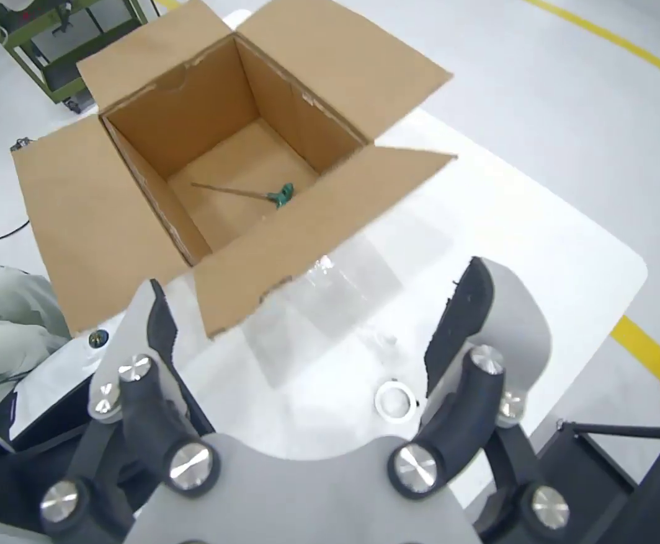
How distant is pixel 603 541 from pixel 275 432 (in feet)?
1.998

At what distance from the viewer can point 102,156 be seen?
0.343 m

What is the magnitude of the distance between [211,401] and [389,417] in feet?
0.785

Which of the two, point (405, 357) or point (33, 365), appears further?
point (33, 365)

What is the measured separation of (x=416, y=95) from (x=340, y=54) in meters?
0.117

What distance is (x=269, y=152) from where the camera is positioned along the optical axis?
51.8cm

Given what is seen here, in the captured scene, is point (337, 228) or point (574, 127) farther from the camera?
point (574, 127)

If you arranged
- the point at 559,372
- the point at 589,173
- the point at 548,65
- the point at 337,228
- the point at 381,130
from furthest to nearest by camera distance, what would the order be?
the point at 548,65, the point at 589,173, the point at 559,372, the point at 381,130, the point at 337,228

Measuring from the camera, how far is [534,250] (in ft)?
1.398

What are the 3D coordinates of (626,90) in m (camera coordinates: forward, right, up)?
(1.274, 1.392, 0.844)

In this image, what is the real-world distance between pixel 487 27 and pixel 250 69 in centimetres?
169.7

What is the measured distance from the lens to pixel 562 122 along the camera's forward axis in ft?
4.046

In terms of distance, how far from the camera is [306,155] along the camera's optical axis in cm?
48.5

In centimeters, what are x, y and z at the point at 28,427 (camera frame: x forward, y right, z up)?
(59.9, -67.9, -35.3)

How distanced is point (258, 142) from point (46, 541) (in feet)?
2.757

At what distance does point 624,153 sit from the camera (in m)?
1.164

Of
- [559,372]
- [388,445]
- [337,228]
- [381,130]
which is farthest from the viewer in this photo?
[559,372]

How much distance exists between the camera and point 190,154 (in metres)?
0.513

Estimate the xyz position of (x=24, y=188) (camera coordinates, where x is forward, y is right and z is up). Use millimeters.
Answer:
(318, -368, 100)

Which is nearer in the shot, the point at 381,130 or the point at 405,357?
the point at 381,130

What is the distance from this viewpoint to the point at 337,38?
0.361m

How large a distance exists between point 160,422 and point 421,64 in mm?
401

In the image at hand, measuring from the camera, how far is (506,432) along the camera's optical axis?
78 millimetres
